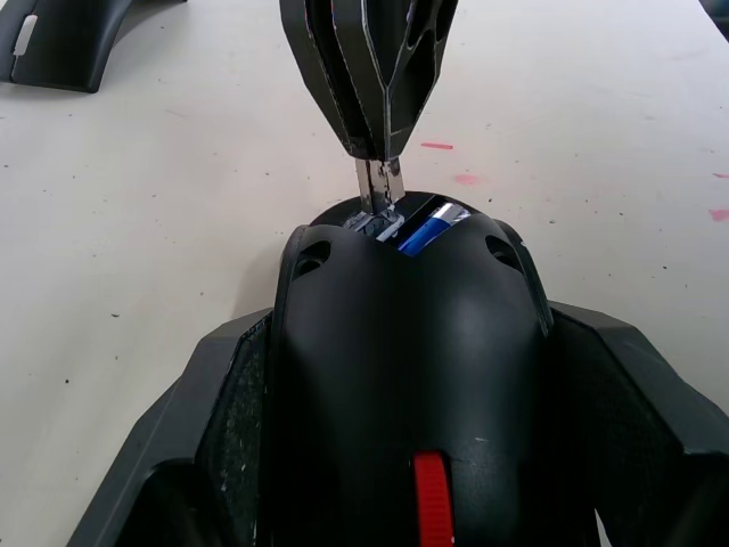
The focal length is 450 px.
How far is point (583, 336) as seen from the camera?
0.08m

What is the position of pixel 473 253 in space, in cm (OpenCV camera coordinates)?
(2.2, -0.5, 9.4)

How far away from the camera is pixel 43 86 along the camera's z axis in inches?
7.15

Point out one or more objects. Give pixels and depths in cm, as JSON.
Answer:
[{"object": "mouse cover", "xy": [68, 47], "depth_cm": 18.2}]

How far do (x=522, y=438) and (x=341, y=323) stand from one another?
36 mm

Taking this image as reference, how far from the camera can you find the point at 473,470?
0.226ft

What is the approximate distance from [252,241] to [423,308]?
0.07 metres

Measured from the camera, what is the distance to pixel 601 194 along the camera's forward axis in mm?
145

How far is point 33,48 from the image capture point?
0.18 m

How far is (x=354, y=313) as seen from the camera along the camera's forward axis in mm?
84

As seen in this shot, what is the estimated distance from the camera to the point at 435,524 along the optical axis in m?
0.06

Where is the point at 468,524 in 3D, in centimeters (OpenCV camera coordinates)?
(1.5, 3.6, 6.6)

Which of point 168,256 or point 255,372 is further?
point 168,256

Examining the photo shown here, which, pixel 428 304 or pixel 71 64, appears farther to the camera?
pixel 71 64

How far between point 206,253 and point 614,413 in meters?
0.11

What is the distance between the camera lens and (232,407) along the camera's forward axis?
0.216 ft

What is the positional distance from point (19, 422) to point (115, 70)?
161 mm
